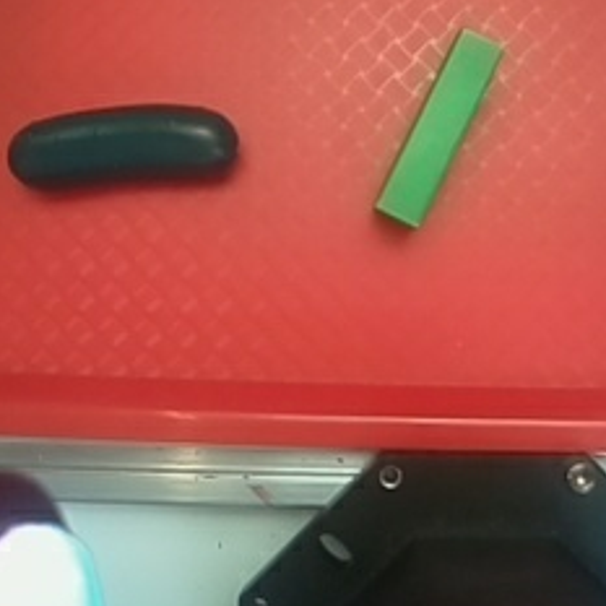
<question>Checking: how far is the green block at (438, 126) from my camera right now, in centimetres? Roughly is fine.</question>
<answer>26 cm</answer>
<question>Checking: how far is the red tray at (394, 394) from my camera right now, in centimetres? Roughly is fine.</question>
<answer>27 cm</answer>
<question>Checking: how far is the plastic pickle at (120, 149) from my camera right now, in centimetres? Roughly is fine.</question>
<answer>26 cm</answer>
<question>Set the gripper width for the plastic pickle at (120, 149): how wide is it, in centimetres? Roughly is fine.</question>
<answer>2 cm</answer>
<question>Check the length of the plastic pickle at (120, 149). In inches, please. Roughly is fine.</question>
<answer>3 in</answer>
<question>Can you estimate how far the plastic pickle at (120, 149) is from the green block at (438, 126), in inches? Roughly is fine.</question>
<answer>4 in</answer>
